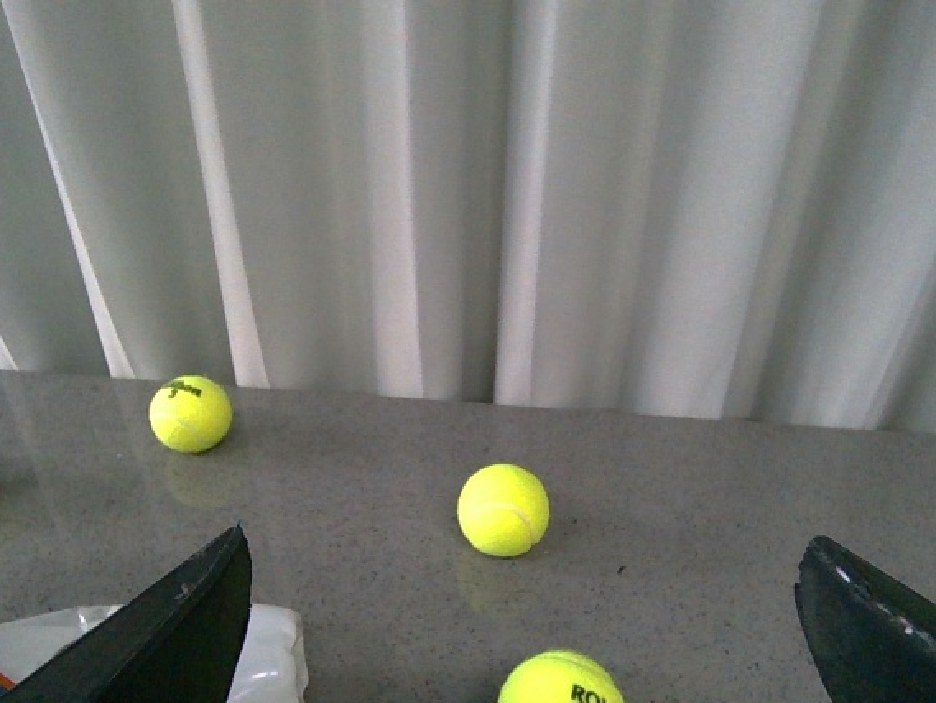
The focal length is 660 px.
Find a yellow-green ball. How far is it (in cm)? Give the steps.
Pixel: (504, 506)
Endpoints: (458, 511), (548, 511)
Span in pixels = 548 - 458 = 90 px
Actual span ≈ 6.4 cm
Distance from the camera = focal length · actual span / span in pixels = 660 · 6.4 / 90 = 46.9 cm
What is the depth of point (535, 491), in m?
0.467
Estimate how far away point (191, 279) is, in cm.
66.7
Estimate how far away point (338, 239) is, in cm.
63.0
